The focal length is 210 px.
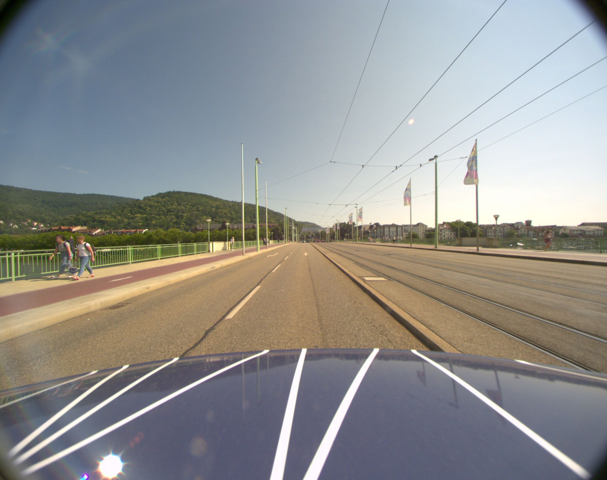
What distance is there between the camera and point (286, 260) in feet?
54.2

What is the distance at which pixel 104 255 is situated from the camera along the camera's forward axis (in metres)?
10.7

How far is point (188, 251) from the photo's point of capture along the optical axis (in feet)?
60.3

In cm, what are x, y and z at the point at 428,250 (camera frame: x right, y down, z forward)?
(1482, 93, 2550)

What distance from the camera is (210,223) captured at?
22369 millimetres

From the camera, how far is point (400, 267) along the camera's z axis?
35.1 feet

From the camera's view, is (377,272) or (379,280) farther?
(377,272)

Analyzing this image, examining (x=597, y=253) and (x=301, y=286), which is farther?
(x=597, y=253)

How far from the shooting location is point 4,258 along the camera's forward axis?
7193 mm

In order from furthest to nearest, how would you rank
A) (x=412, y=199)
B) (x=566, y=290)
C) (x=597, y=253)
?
1. (x=412, y=199)
2. (x=597, y=253)
3. (x=566, y=290)

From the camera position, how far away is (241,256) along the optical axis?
62.9 ft

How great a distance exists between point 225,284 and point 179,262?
312 inches

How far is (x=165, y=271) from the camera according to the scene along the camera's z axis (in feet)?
34.7

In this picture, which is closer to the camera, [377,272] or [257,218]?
[377,272]

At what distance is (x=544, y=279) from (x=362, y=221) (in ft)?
167

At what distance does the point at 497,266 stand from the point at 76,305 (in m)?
17.1

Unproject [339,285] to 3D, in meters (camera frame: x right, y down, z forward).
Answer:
(1.21, 1.49, 7.41)

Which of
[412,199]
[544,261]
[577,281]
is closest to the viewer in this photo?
[577,281]

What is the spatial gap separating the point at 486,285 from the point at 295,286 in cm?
606

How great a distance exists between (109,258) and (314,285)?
438 inches

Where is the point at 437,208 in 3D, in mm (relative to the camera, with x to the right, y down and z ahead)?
(15380, -3975, 24722)

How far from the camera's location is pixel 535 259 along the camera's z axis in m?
13.7

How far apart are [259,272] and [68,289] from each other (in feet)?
21.3
